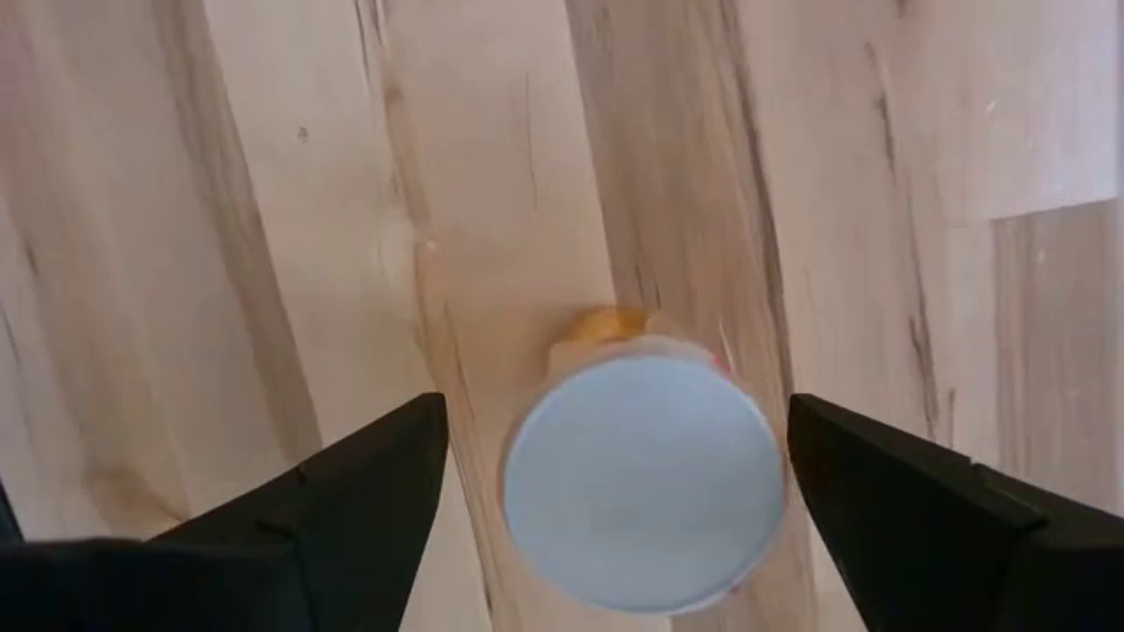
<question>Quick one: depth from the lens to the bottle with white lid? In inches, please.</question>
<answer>About 3.6 inches.</answer>
